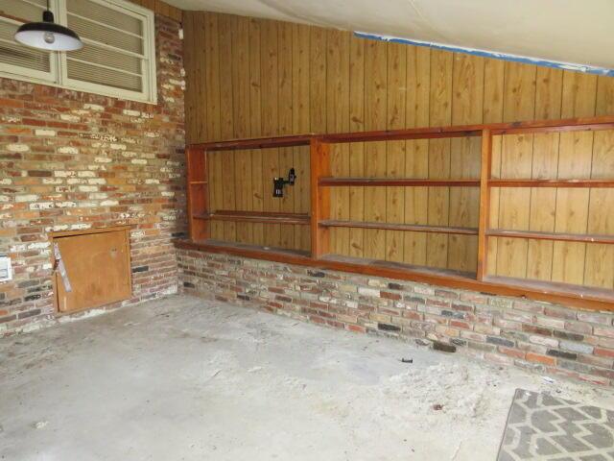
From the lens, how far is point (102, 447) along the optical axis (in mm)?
2193

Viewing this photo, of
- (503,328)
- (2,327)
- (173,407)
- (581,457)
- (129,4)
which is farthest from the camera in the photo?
(129,4)

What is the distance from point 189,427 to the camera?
2.35 metres

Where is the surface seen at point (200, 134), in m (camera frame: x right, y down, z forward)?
(-1.28, -1.15, 5.01)

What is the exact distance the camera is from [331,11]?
291 centimetres

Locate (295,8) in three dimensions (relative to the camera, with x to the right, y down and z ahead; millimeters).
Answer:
(-89, -1657, 3113)

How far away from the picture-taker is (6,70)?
354 cm

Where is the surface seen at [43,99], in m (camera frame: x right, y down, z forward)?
(-2.39, -1.19, 3.79)

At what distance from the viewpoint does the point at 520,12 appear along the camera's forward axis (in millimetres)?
1789

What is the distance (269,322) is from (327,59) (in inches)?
102

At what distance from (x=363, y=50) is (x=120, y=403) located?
11.1ft

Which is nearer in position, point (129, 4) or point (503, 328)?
point (503, 328)

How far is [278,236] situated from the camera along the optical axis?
455cm

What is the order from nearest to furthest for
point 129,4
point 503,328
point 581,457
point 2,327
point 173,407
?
point 581,457 < point 173,407 < point 503,328 < point 2,327 < point 129,4

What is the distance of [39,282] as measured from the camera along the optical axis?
3863mm

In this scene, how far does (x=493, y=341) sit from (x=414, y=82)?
219cm

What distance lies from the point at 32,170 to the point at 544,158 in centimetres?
429

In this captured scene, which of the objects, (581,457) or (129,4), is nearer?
(581,457)

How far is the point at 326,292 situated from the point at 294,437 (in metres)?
1.77

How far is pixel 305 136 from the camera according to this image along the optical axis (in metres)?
3.86

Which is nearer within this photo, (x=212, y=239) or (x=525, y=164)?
(x=525, y=164)

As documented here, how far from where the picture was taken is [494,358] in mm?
3125

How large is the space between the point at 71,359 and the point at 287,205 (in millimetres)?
2391
